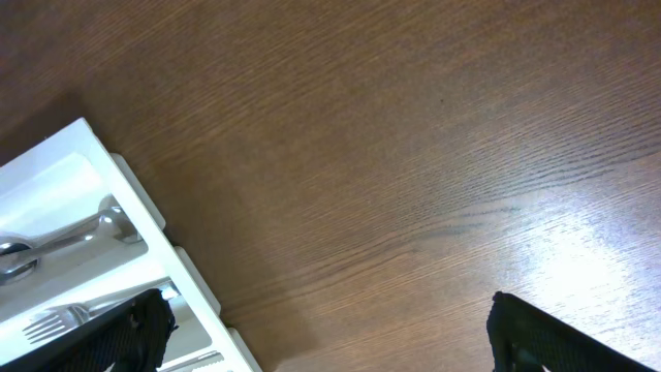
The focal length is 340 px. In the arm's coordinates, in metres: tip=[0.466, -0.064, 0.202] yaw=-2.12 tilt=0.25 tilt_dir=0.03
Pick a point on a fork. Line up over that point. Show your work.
Fork: pixel (69, 315)
Going straight down, the gripper lands at: (361, 172)
Offset right in the image: about -0.329 m
Offset up in the image: about -0.177 m
Image right, in the arm's axes = (cos(yaw), sin(yaw)) = (cos(-2.12), sin(-2.12)) = (-0.522, -0.853)
Image up, in the arm's axes = (-sin(yaw), cos(yaw)) = (0.853, -0.522)
Move = offset right * image right + offset up * image up = -0.329 * (-0.522, -0.853) + (-0.177) * (0.853, -0.522) = (0.021, 0.373) m
New position = tip + move = (0.466, -0.064) + (0.021, 0.373) = (0.487, 0.309) m
Length of the move = sqrt(0.021^2 + 0.373^2) = 0.374 m
Lined up to begin with (within 0.02 m)? 0.374 >= 0.02, so no
